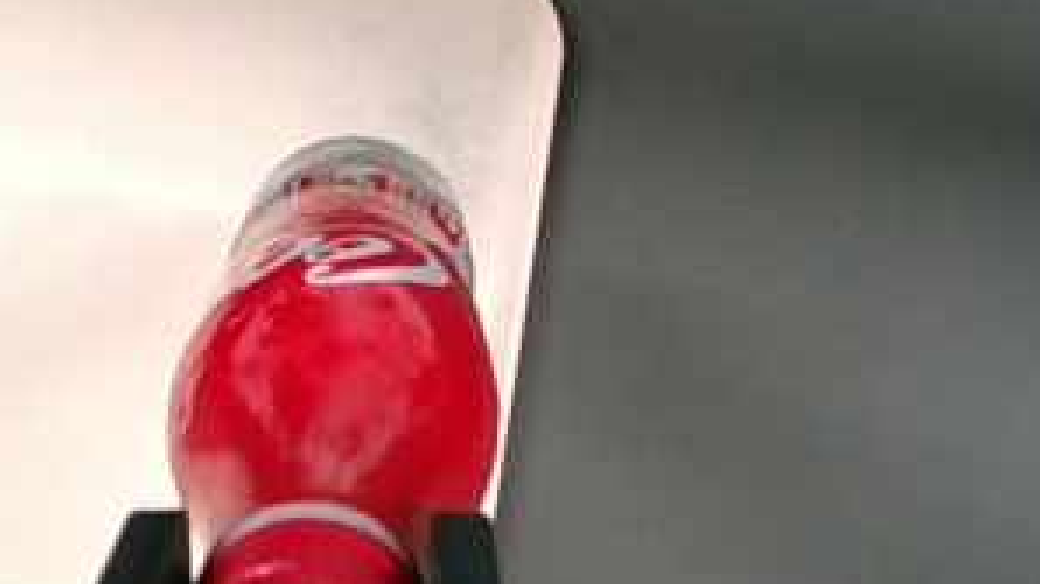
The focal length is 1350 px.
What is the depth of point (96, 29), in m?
0.503
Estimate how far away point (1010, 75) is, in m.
0.480
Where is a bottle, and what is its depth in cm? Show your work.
Pixel: (337, 386)
Edge pixels: (180, 484), (484, 484)
Apparent size = 484 - 180 = 304 px
Actual size ≈ 4.1 cm
Distance = focal length * actual size / apparent size = 1350 * 4.1 / 304 = 18.2 cm
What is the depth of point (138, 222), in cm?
49.8
